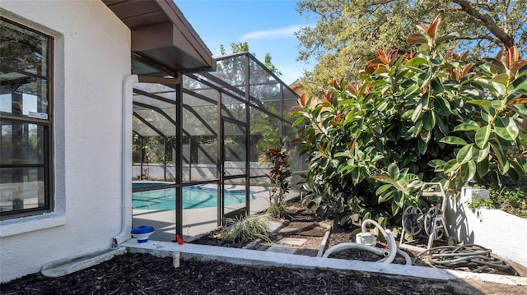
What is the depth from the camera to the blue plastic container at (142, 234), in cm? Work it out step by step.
Edges: (131, 231), (154, 231)
True size parallel to the image plane: about 25.1 cm
Size in pixels = 154 - 131 = 23 px
Focal length: about 290 px
Depth = focal length * true size / size in pixels = 290 * 25.1 / 23 = 316.5 cm
